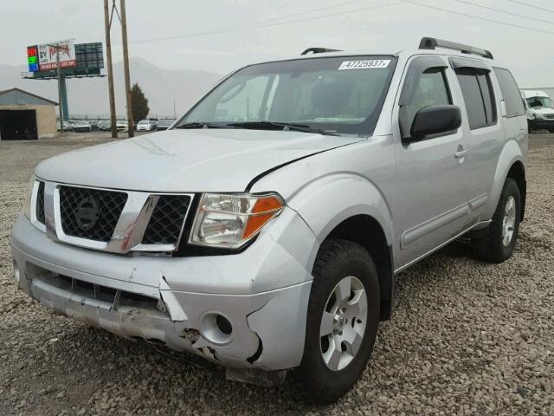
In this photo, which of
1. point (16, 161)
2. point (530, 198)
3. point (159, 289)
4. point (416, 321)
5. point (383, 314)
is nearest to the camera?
point (159, 289)

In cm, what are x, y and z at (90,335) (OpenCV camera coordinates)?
(-118, 81, 326)

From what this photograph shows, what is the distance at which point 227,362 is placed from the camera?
207 centimetres

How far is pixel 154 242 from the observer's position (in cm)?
214

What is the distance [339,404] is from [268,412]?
0.35 metres

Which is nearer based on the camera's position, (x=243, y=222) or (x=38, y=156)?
(x=243, y=222)

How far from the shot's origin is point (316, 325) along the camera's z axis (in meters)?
2.19

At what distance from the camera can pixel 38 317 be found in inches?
140

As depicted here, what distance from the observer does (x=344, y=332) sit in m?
2.50

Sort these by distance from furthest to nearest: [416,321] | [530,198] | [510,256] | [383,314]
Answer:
1. [530,198]
2. [510,256]
3. [416,321]
4. [383,314]

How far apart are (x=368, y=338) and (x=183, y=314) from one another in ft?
3.47

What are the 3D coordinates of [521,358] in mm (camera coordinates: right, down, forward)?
(1404, 862, 2963)

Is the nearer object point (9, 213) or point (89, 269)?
point (89, 269)

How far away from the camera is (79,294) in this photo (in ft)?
7.61

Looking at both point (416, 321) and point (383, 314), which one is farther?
point (416, 321)

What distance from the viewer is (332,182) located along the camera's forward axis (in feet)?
7.80

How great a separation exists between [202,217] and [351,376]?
43.6 inches

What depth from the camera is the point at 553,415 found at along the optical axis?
95.2 inches

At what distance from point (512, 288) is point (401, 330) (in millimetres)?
1333

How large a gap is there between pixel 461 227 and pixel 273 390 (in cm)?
198

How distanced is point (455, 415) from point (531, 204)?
20.1 ft

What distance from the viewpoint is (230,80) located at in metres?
4.02

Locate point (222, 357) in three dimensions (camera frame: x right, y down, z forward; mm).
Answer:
(-218, 593, 2049)
